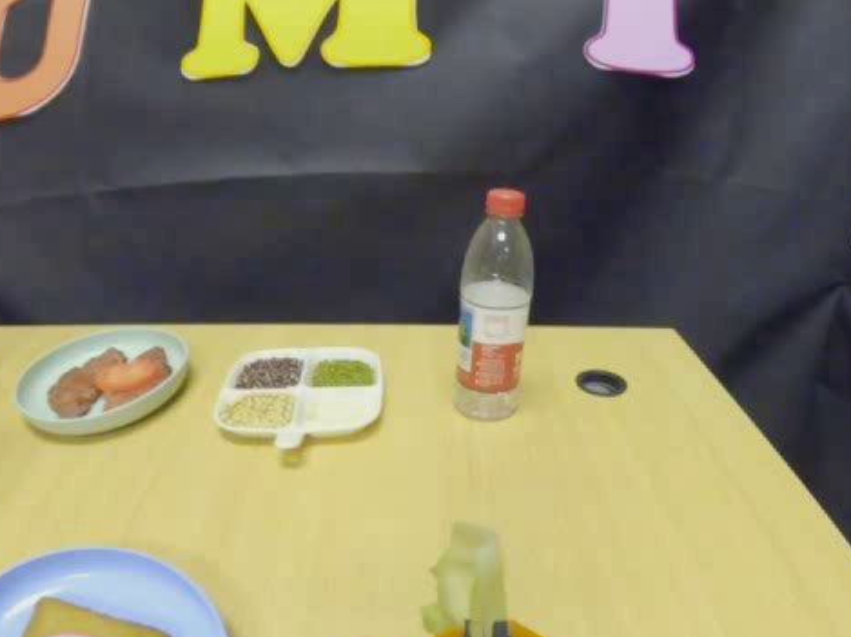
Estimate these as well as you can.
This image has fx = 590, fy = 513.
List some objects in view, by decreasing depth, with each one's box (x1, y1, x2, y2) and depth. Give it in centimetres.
white divided tray: [214, 347, 383, 450]; 52.1 cm
plastic bottle: [454, 189, 533, 419]; 48.7 cm

